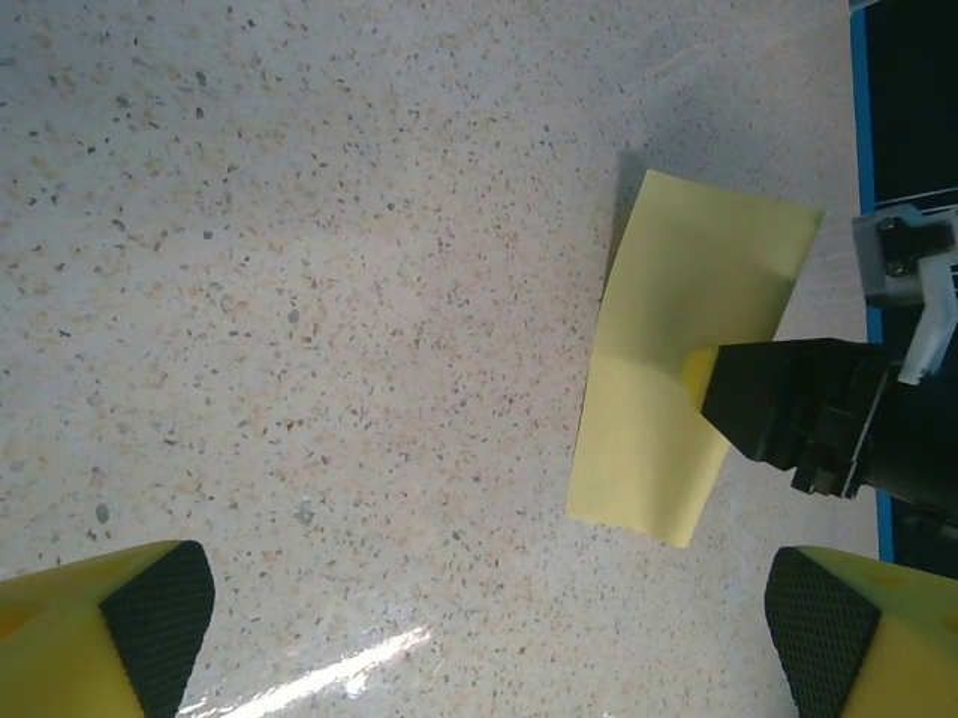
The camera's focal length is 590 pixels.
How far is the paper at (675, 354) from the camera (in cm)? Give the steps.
Actual size ≈ 19.2 cm
Endpoints: (615, 523), (734, 193)
Size in pixels = √((734 - 615)² + (523 - 193)²) = 351 px
Depth = focal length × actual size / size in pixels = 590 × 19.2 / 351 = 32.3 cm
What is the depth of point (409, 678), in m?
0.24
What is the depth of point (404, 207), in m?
0.24
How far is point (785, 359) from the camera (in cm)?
25.9
